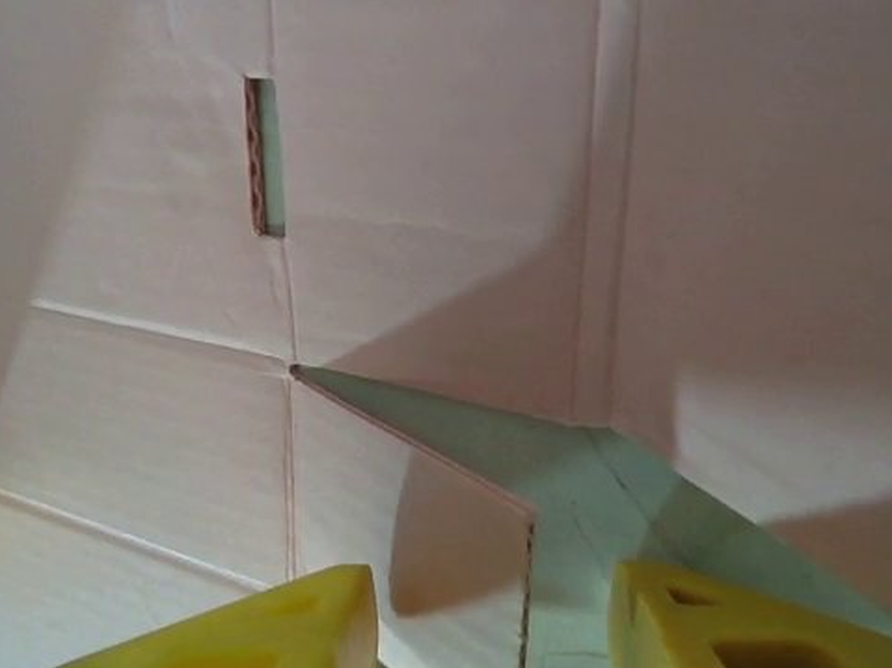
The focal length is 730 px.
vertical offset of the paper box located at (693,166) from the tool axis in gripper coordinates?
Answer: Up: 54 mm.
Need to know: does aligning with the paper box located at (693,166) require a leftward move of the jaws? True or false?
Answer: False.
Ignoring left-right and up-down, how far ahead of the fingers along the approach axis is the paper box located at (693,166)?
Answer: 7 mm.
